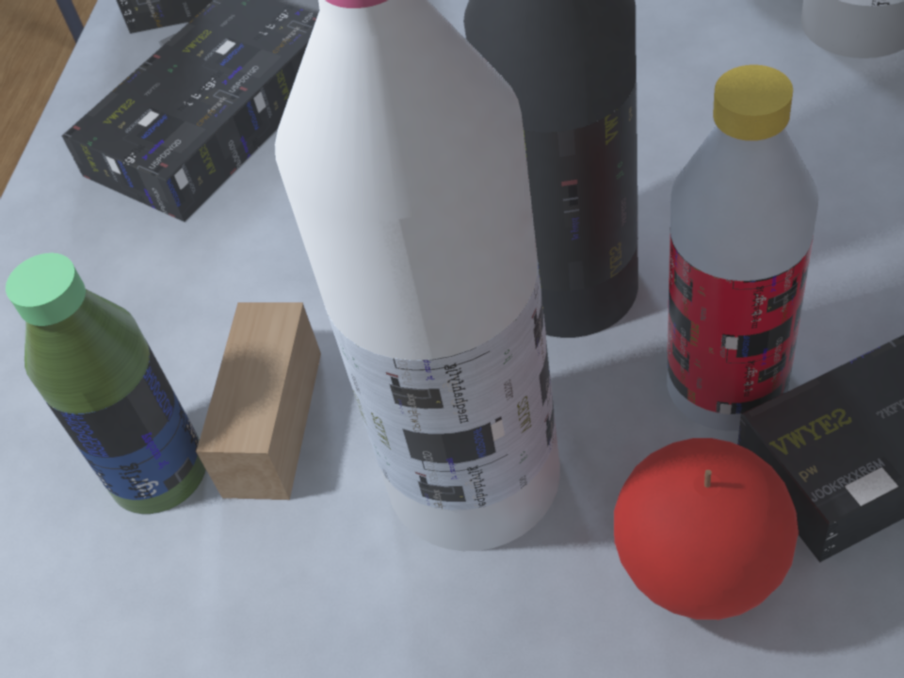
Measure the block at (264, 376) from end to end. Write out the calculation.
True span ≈ 10.4 cm
Edge pixels: (238, 499), (280, 302)
Apparent span = sqrt((280 - 238)^2 + (499 - 302)^2) = 201 px
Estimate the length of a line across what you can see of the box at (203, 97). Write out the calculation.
True span ≈ 17.5 cm
Edge pixels: (112, 189), (295, 6)
Apparent span = sqrt((295 - 112)^2 + (189 - 6)^2) = 259 px
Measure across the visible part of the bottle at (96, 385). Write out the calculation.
True span ≈ 5.2 cm
Edge pixels: (54, 414), (151, 350)
Apparent span = sqrt((151 - 54)^2 + (414 - 350)^2) = 116 px
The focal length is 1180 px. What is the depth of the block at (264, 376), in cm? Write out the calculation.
Depth = focal length * true span / apparent span = 1180 * 10.4 / 201 = 61.1 cm
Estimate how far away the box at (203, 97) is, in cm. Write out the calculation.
Depth = focal length * true span / apparent span = 1180 * 17.5 / 259 = 79.7 cm
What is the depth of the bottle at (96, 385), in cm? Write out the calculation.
Depth = focal length * true span / apparent span = 1180 * 5.2 / 116 = 52.9 cm
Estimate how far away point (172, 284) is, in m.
0.71
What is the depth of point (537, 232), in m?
0.58
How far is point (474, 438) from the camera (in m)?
0.50
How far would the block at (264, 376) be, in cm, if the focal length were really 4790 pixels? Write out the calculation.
Depth = focal length * true span / apparent span = 4790 * 10.4 / 201 = 247.8 cm
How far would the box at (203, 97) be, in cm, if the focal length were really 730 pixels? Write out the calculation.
Depth = focal length * true span / apparent span = 730 * 17.5 / 259 = 49.3 cm
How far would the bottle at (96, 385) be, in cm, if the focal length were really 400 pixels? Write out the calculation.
Depth = focal length * true span / apparent span = 400 * 5.2 / 116 = 17.9 cm
